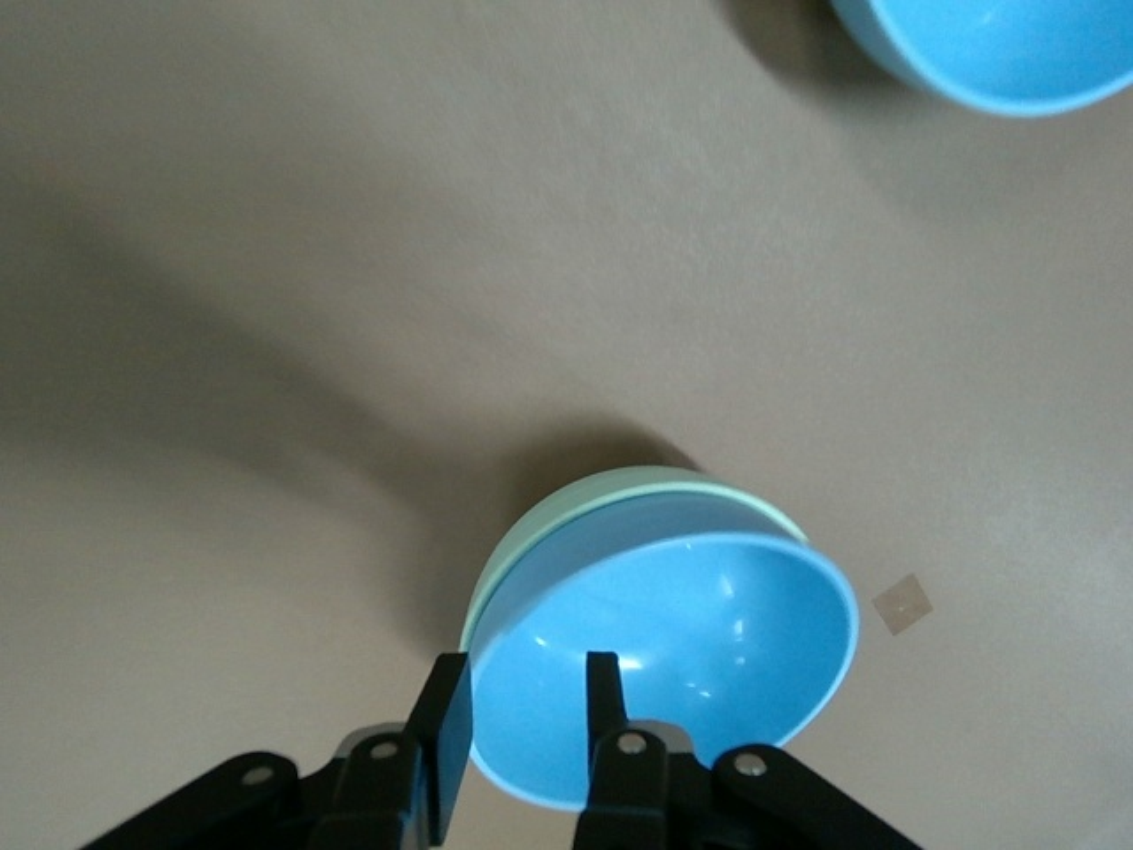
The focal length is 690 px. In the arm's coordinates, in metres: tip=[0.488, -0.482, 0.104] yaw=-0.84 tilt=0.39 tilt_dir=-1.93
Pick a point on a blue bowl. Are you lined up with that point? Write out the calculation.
Blue bowl: at (1004, 57)
Going straight down, the gripper lands at: (506, 569)
Offset right in the image ≈ 0.160 m
Offset up in the image ≈ 0.139 m
Image right, in the arm's axes = (cos(yaw), sin(yaw)) = (cos(-0.84), sin(-0.84)) = (0.667, -0.745)
Image up, in the arm's axes = (-sin(yaw), cos(yaw)) = (0.745, 0.667)
Move = offset right × image right + offset up × image up = 0.160 × (0.667, -0.745) + 0.139 × (0.745, 0.667) = (0.210, -0.026) m
New position = tip + move = (0.488, -0.482) + (0.210, -0.026) = (0.698, -0.508) m
Length of the move = √(0.210² + (-0.026)²) = 0.212 m
Lined up (within 0.02 m)? 0.212 ≥ 0.02, so no
